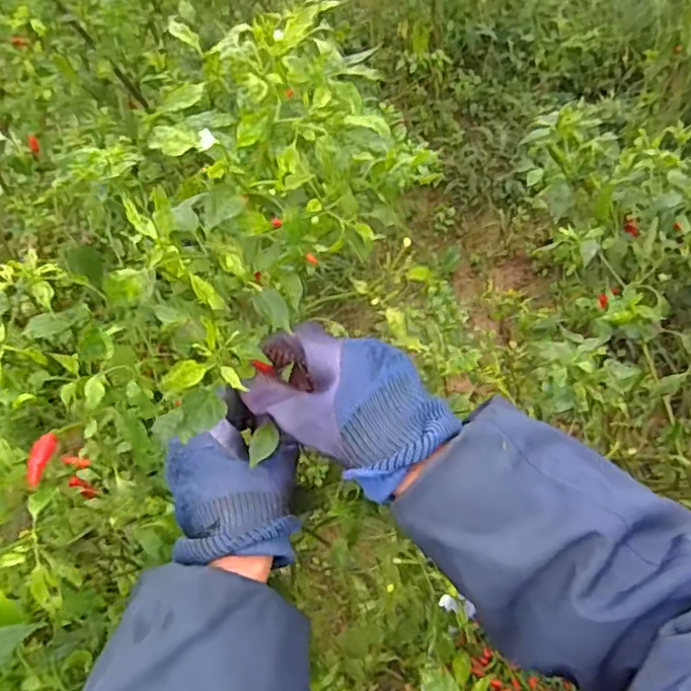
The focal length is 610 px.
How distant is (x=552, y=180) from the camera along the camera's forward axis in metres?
0.607

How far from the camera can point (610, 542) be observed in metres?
0.317

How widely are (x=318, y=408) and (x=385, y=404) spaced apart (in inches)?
1.53

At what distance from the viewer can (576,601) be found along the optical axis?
311 millimetres

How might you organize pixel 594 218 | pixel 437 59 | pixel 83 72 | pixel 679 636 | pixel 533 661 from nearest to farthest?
1. pixel 679 636
2. pixel 533 661
3. pixel 594 218
4. pixel 83 72
5. pixel 437 59

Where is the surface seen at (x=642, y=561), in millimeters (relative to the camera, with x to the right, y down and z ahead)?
(165, 120, 331)

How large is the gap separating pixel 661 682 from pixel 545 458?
4.81 inches

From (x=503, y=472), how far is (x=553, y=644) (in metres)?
0.096

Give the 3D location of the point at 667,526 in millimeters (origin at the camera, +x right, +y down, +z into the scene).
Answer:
(185, 104, 343)

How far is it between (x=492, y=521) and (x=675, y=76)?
4.657 ft

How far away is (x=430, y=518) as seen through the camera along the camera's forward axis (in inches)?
13.10

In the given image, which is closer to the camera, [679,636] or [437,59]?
[679,636]

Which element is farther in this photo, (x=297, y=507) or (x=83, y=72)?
(x=83, y=72)

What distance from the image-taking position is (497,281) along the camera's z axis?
69.31 inches

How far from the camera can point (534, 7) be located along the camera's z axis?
1.998 m

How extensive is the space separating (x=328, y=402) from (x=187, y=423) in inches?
3.11

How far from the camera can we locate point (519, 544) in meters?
0.320

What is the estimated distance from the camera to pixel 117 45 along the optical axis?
116.5cm

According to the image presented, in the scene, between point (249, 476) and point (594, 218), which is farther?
point (594, 218)

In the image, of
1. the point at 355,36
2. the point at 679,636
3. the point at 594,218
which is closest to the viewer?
the point at 679,636

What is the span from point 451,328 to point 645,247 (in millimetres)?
472

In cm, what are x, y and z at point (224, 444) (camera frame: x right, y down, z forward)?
(-7.5, 6.2, 38.1)

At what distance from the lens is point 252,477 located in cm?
37.9
